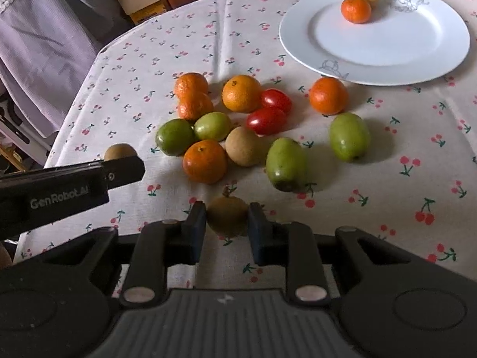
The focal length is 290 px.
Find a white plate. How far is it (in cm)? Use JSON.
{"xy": [436, 32], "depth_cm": 22.0}
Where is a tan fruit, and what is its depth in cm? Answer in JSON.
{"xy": [244, 146], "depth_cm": 19.9}
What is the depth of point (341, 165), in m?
0.182
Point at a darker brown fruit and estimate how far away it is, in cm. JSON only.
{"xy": [227, 215], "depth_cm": 13.4}
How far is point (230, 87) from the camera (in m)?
0.239
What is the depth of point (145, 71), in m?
0.364
